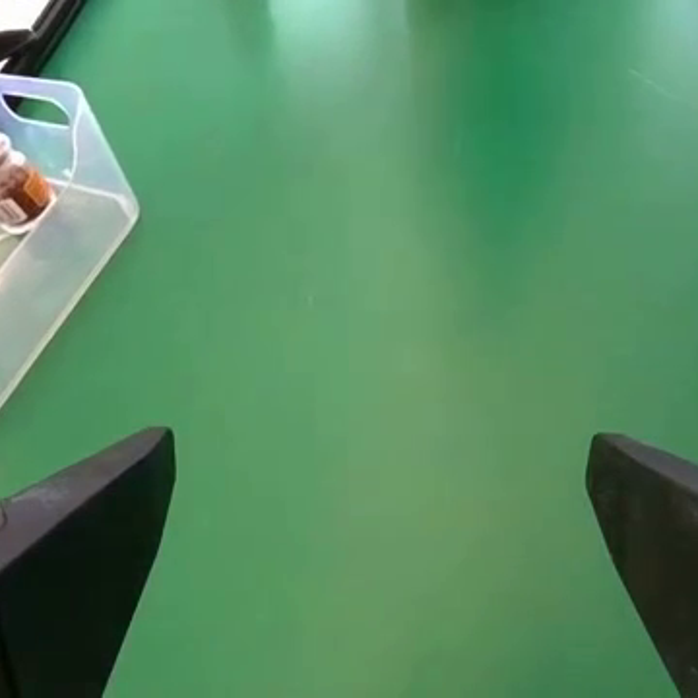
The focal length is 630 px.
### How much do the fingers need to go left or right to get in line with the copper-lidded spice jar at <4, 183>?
Left by 20.5 centimeters.

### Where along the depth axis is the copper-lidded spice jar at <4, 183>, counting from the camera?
Approximately 37.9 centimeters.

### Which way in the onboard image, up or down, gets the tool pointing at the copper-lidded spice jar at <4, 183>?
Up.

